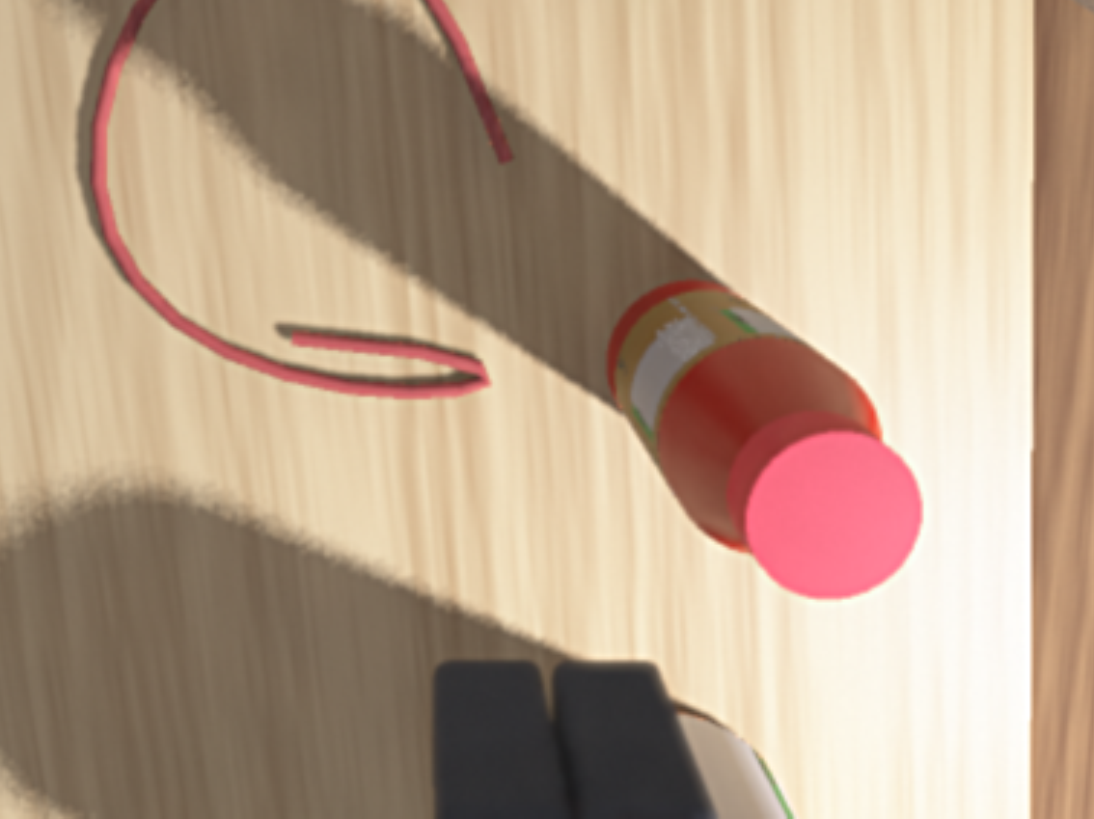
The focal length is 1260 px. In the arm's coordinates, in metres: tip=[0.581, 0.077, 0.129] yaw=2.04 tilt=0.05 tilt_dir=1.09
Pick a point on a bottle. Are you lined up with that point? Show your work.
Bottle: pixel (765, 441)
Where the gripper would land: (451, 304)
Error right in the picture: about 0.050 m
Error up in the picture: about -0.004 m
Picture right, in the arm's axes = (cos(yaw), sin(yaw)) = (cos(2.04), sin(2.04)) = (-0.452, 0.892)
Picture up, in the arm's axes = (-sin(yaw), cos(yaw)) = (-0.892, -0.452)
Move = error right * picture right + error up * picture up = 0.050 * (-0.452, 0.892) + (-0.004) * (-0.892, -0.452) = (-0.019, 0.046) m
Target = tip + move = (0.581, 0.077) + (-0.019, 0.046) = (0.562, 0.123) m
Length of the move = sqrt((-0.019)^2 + 0.046^2) = 0.050 m
Lined up (within 0.02 m)? 0.050 >= 0.02, so no
